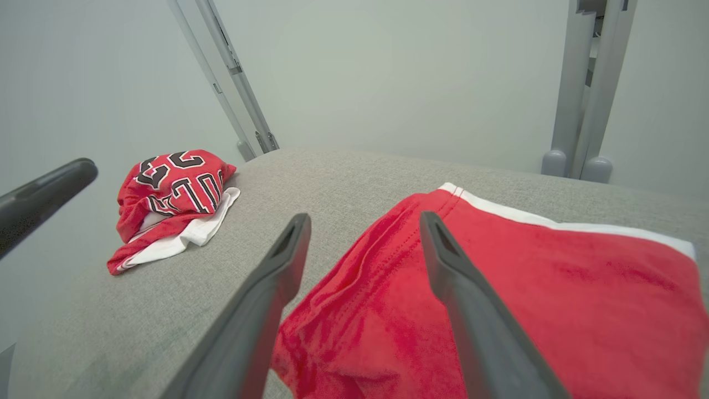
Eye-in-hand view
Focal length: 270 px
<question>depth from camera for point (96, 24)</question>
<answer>0.685 metres</answer>
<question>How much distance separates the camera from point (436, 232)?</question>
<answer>0.094 metres</answer>
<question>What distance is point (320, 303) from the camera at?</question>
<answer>0.135 metres</answer>
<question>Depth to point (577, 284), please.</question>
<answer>0.121 metres</answer>
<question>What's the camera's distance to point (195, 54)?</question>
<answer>0.901 metres</answer>
